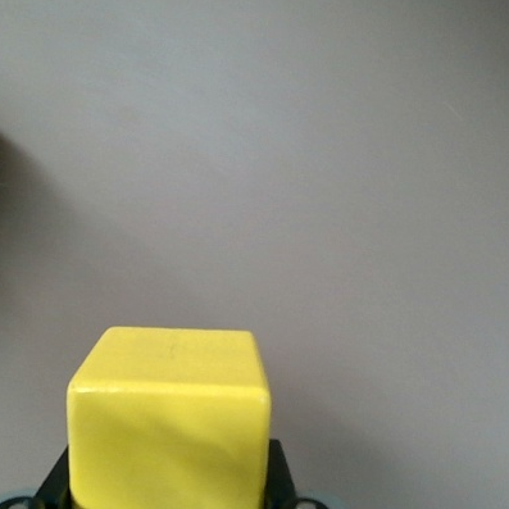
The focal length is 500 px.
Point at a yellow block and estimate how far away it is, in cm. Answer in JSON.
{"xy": [169, 405], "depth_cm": 12.0}
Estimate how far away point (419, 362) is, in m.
0.351
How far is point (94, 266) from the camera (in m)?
0.382
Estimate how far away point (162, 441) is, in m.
0.121
